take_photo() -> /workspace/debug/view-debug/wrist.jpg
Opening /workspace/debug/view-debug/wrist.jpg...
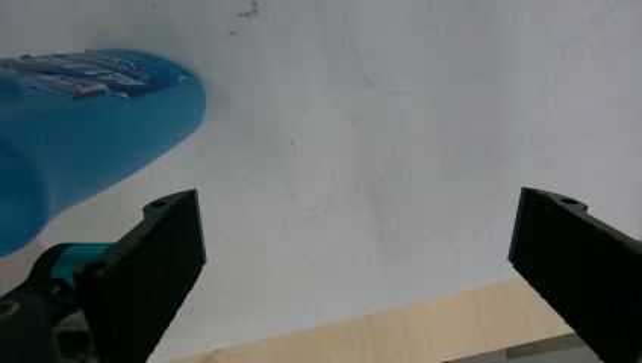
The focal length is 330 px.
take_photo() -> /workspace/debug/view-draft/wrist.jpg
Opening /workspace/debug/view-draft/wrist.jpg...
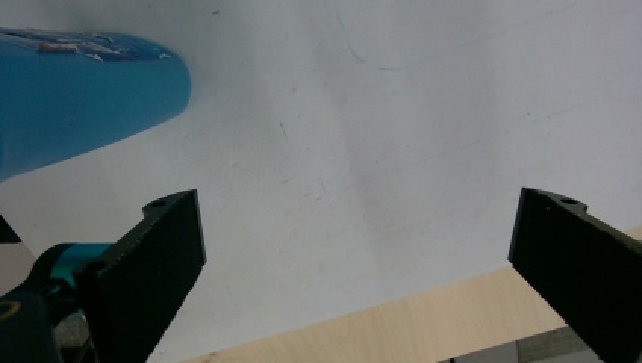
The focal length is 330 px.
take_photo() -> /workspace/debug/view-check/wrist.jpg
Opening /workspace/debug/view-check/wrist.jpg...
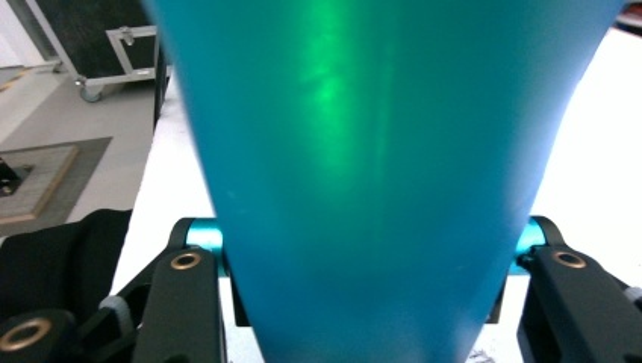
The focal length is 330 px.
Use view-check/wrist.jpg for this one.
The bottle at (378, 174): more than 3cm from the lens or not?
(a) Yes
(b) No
a

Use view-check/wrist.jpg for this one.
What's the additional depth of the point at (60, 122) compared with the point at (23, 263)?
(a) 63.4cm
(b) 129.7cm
b

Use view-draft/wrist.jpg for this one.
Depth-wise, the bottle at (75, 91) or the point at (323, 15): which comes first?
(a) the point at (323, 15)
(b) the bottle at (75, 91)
b

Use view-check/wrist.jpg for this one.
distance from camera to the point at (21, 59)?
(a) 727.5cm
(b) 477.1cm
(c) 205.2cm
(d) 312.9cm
c

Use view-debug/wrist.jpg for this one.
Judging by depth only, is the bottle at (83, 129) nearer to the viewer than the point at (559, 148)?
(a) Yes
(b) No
a

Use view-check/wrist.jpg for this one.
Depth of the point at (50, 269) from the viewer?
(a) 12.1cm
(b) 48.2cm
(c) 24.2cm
c

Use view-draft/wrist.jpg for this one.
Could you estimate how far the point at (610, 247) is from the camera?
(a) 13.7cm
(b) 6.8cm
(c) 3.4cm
b

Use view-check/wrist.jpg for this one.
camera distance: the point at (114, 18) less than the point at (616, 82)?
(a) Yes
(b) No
b

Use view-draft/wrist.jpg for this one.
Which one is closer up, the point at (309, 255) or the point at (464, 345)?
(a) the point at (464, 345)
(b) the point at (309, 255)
b

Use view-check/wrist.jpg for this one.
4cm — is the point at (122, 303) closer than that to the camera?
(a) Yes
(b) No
b

